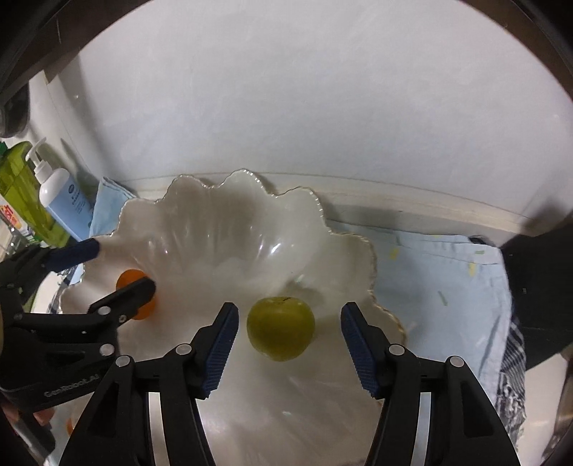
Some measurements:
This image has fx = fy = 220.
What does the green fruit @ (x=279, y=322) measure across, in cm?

4.6 centimetres.

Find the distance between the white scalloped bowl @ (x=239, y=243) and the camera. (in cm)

20.1 centimetres.

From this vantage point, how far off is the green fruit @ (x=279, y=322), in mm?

135 millimetres.

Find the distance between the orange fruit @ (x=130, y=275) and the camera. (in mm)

158 millimetres.

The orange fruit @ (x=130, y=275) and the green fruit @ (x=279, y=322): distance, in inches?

5.5 inches.

